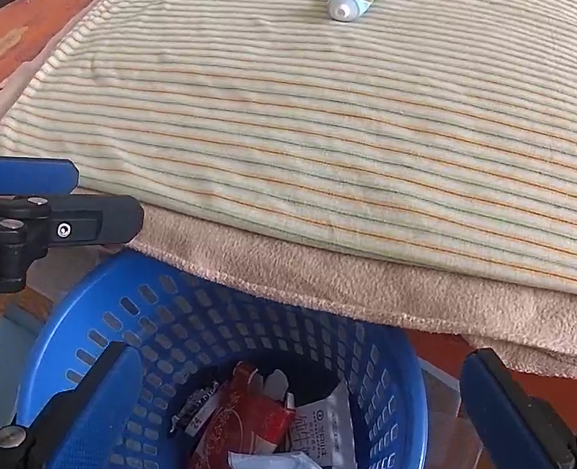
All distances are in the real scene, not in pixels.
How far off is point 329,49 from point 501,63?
0.381 feet

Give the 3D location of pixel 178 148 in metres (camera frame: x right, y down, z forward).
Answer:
(-0.065, -0.050, 0.250)

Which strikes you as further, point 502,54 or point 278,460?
point 278,460

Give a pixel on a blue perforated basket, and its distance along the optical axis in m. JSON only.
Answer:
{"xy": [209, 342], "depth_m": 0.407}

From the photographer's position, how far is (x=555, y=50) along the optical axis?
260mm

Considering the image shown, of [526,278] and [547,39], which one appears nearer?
[526,278]

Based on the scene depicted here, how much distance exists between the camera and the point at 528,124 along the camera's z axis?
0.22m

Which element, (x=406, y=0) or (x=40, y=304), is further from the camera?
(x=40, y=304)

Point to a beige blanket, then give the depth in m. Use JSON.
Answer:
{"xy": [510, 307], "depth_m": 0.176}

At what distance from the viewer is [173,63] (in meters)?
0.29

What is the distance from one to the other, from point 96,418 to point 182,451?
0.40 meters

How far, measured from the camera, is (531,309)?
17.5 cm

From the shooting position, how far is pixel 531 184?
20.5cm

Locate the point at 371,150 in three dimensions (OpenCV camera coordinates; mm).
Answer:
(44, -45, 229)

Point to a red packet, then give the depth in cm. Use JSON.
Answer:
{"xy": [233, 437], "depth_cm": 39.7}

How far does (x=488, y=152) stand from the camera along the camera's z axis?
0.719 feet

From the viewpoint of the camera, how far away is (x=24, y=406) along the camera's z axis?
234 mm

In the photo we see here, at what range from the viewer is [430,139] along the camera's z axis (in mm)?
228

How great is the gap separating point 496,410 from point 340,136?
0.18 metres

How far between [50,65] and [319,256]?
0.29 metres
